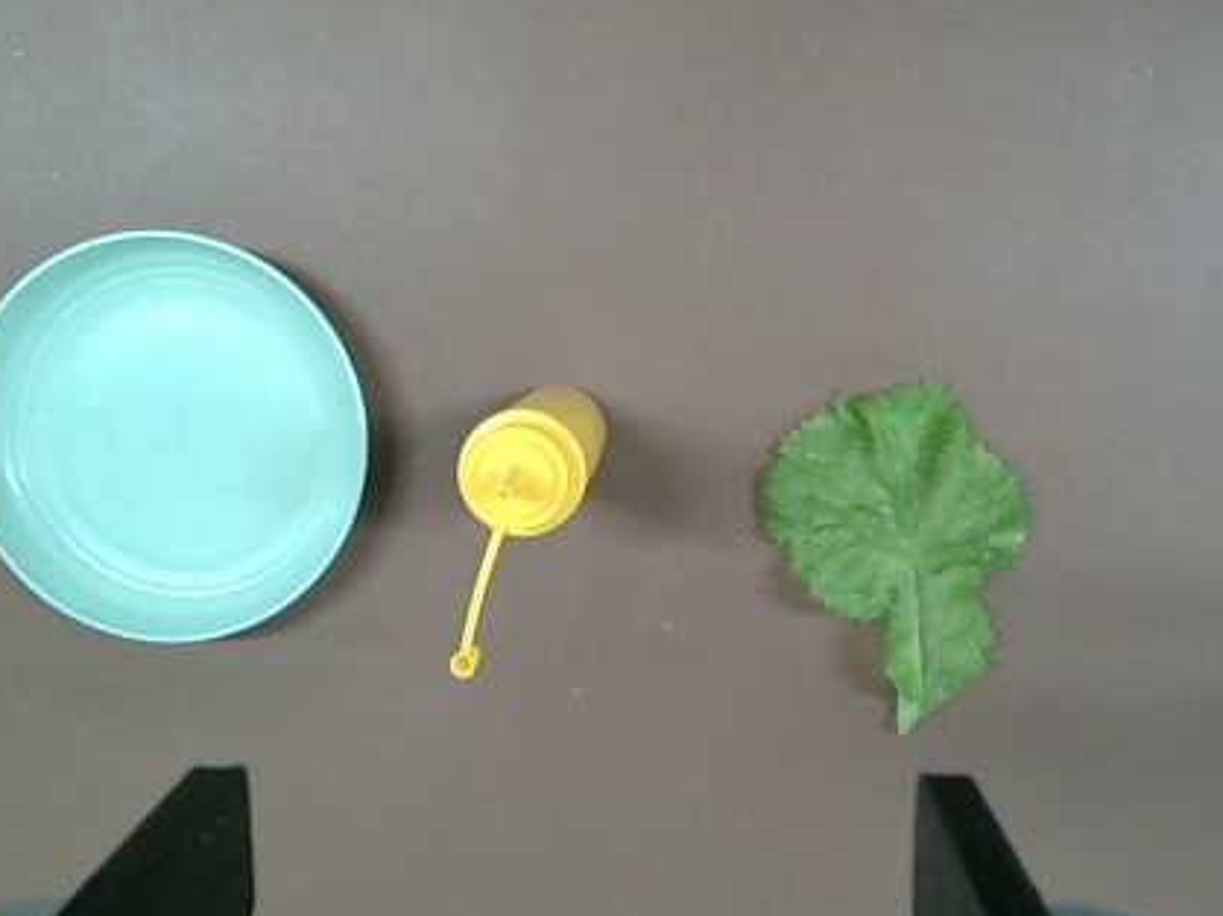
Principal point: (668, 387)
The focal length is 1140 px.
> Estimate the offset from the camera to the lettuce leaf in millimeters, expressed along x right, y up, z backward.
(108, -58, -551)
> What are the camera-frame x, y, z coordinates of the yellow squeeze bottle, in millimeters? The axes are x right, y up, z backward.
(-50, -25, -407)
